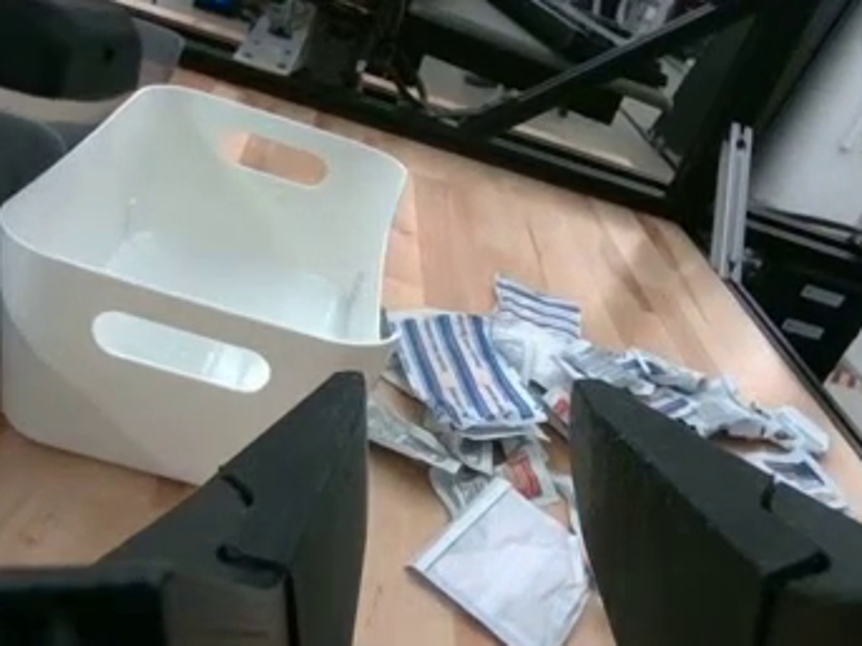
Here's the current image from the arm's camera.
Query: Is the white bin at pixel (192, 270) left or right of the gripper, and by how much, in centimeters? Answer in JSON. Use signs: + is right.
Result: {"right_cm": -12.6}
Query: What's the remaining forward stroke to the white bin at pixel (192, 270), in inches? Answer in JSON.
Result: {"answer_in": 12.5}
